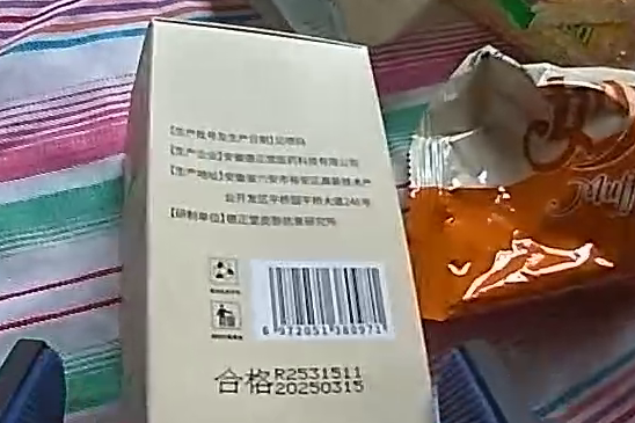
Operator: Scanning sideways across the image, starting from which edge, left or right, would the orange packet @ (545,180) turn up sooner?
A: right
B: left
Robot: A: right
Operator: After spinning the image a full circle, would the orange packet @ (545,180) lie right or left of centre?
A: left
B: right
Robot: B: right
